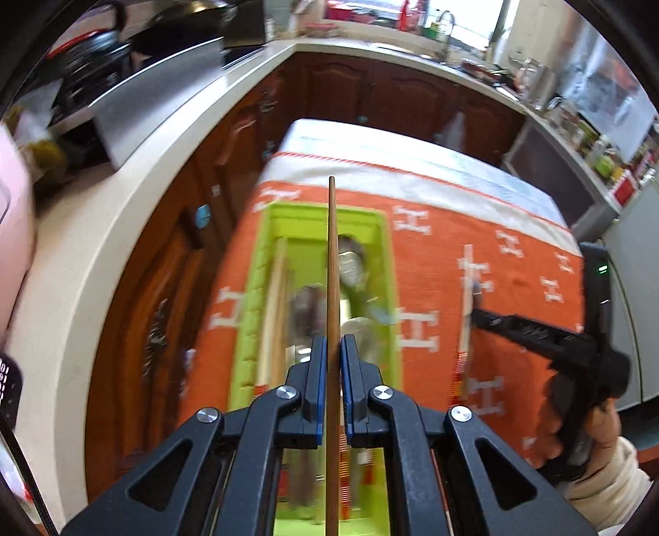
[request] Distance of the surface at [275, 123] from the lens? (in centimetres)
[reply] Looks like 70.5cm.
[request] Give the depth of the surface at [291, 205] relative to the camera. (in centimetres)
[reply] Maybe 24.2cm.
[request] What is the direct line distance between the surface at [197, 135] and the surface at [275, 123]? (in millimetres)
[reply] Best guess: 553mm.
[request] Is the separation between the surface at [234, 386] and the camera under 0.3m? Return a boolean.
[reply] true
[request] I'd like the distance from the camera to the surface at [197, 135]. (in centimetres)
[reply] Its depth is about 25.8cm.
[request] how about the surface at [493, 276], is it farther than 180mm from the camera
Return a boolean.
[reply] true
